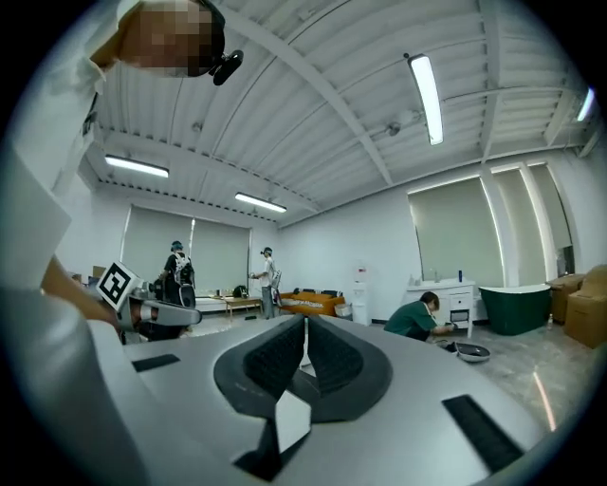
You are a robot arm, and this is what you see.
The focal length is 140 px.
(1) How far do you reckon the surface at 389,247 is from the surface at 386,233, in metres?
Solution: ~0.305 m
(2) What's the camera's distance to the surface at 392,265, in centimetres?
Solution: It's about 259.8 cm away.
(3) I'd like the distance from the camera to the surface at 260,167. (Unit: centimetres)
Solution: It's about 234.6 cm away.
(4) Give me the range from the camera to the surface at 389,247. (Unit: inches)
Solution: It's 105.6 in away.
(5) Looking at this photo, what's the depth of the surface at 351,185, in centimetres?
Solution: 296.6 cm, roughly.
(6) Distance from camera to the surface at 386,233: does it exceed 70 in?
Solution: yes
